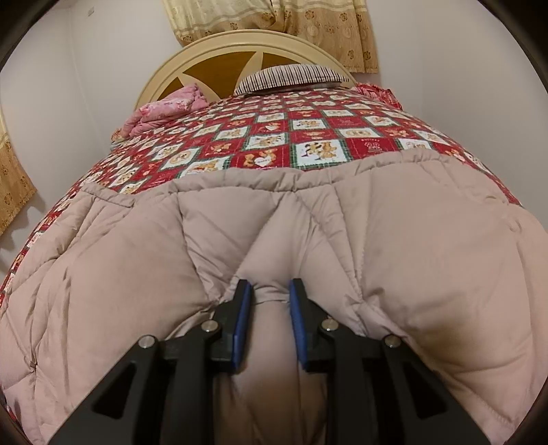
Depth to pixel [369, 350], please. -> 6.7 centimeters
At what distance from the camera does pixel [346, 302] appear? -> 9.8 centimeters
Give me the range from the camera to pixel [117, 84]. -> 110.1 centimeters
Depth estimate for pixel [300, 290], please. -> 10.5 centimeters
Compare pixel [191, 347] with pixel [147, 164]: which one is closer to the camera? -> pixel [191, 347]
